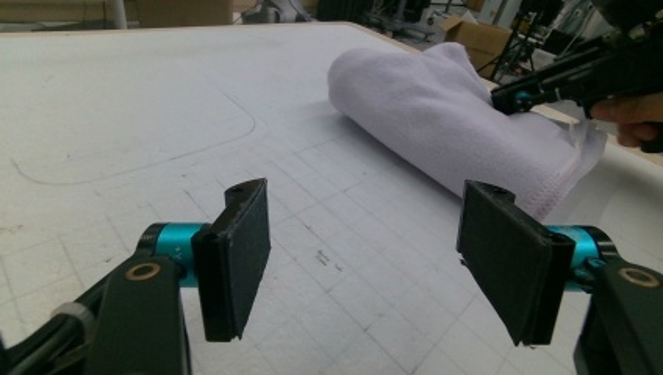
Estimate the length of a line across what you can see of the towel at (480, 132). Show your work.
Actual span: about 18.3 cm
Edges: (344, 53), (573, 187)
Span in pixels = sqrt((573 - 344)^2 + (187 - 53)^2) = 265 px
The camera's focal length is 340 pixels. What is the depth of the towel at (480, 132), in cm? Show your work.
Distance = focal length * actual span / span in pixels = 340 * 18.3 / 265 = 23.5 cm
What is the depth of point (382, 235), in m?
0.19
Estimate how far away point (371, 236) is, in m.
0.19
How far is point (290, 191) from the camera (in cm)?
20.7
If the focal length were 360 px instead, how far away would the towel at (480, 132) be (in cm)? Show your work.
Distance = focal length * actual span / span in pixels = 360 * 18.3 / 265 = 24.9 cm
